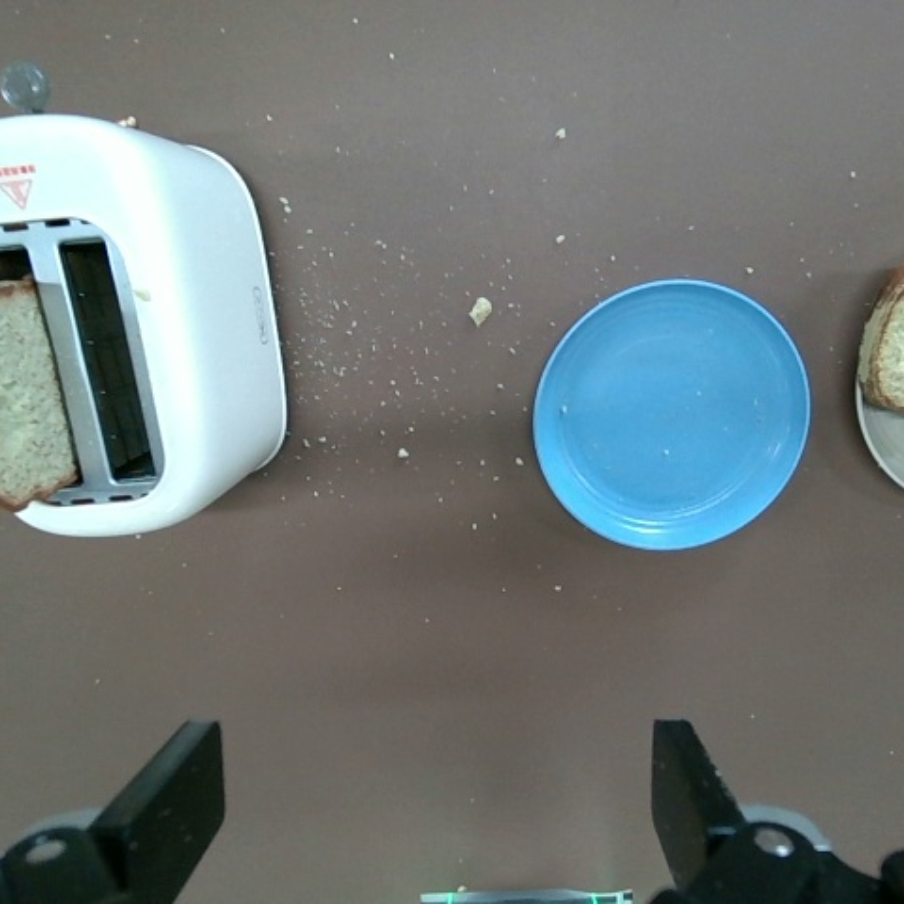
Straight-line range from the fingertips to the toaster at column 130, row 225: 316 mm.
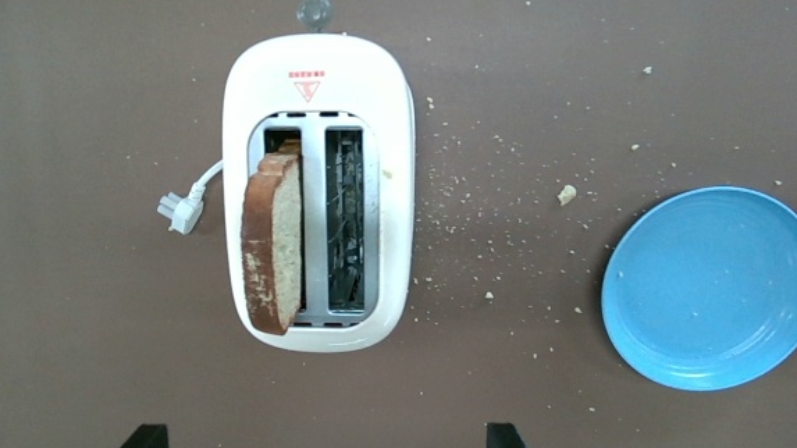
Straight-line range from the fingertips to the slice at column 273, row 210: 165 mm.
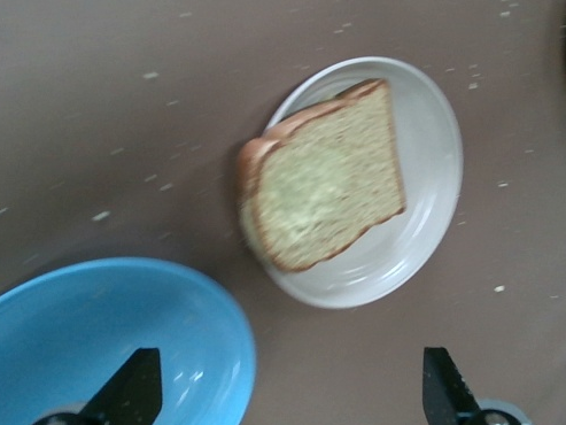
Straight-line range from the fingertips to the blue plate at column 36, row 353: 200 mm.
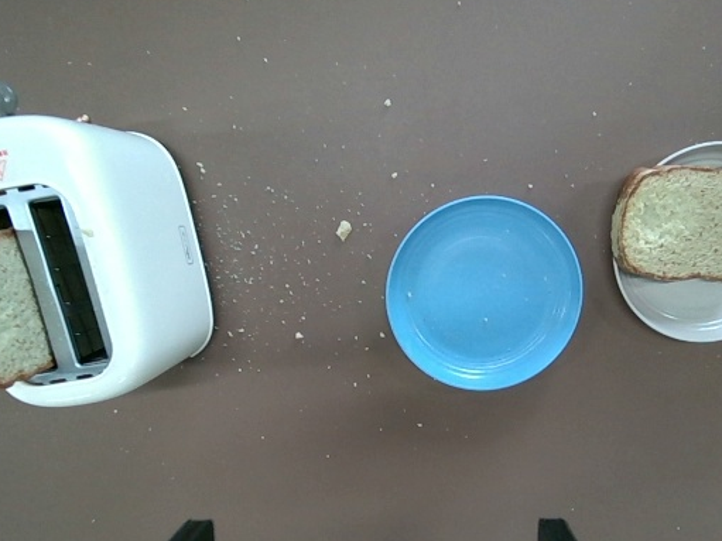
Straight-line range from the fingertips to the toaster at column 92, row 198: 361 mm.
